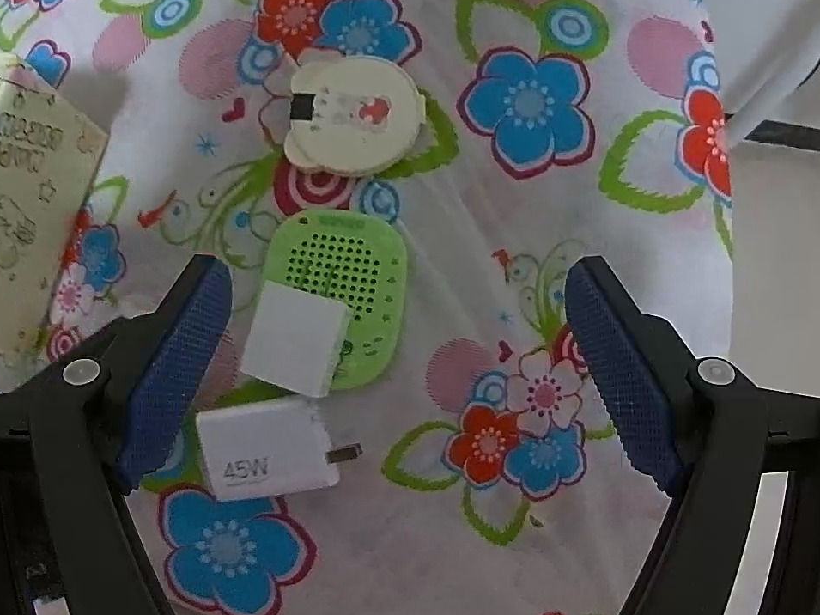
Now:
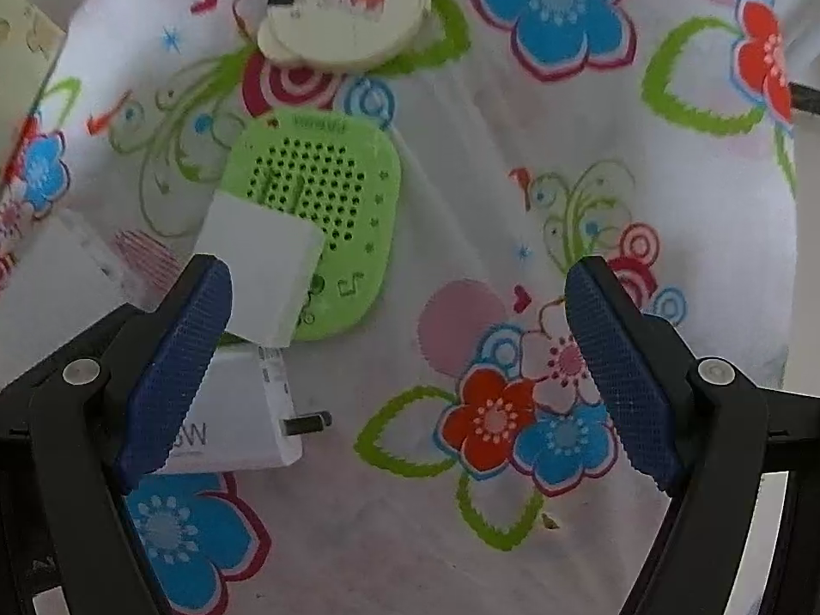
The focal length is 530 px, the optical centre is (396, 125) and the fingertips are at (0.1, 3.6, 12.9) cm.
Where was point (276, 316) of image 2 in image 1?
[318, 374]
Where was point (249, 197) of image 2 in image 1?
[287, 281]
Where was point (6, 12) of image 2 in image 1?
[59, 121]
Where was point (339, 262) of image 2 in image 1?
[363, 330]
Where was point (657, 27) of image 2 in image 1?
[613, 124]
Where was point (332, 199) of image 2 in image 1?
[355, 281]
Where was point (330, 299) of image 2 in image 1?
[357, 358]
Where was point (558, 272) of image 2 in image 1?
[533, 330]
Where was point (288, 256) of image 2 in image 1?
[323, 328]
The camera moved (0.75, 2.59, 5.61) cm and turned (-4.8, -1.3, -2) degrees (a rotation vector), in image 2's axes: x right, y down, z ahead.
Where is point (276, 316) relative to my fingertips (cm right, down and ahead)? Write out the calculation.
Match in image 1: (318, 374)
Lens distortion: large, but it has little effect on this depth
With the camera's turn undone = (318, 374) rotated by (4.8, 1.3, 2) degrees = (325, 319)
Shift in x = 325 − 276 = 49 px
Pixels from centre = 325 − 396 = -71 px
Depth = (focal length × move right − pixels from centre × move ahead) ÷ shift = (530 × 0.75 − (-71) × 5.61) ÷ 49 = (397.5 − (-398.31)) ÷ 49 = 795.81 ÷ 49 = 16.2 cm
Right of the camera ≈ -3.9 cm
Down from the camera ≈ 6.3 cm
Offset = (right, down, depth) − fingertips = (-3.9, 6.3, 16.2) − (0.1, 3.6, 12.9) = (-4.0, 2.7, 3.3) cm
If I closed now, would that point be between the fingertips? no
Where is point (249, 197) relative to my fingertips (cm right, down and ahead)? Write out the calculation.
Match in image 1: (287, 281)
Lens distortion: small
With the camera's turn undone = (287, 281) rotated by (4.8, 1.3, 2) degrees = (297, 230)
Shift in x = 297 − 249 = 48 px
Pixels from centre = 297 − 396 = -99 px
Depth = (focal length × move right − pixels from centre × move ahead) ÷ shift = (530 × 0.75 − (-99) × 5.61) ÷ 48 = (397.5 − (-555.39)) ÷ 48 = 952.89 ÷ 48 = 19.9 cm
Right of the camera ≈ -5.7 cm
Down from the camera ≈ 2.8 cm
Offset = (right, down, depth) − fingertips = (-5.7, 2.8, 19.9) − (0.1, 3.6, 12.9) = (-5.8, -0.8, 7.0) cm
If I closed now, would that point be between the fingertips? no
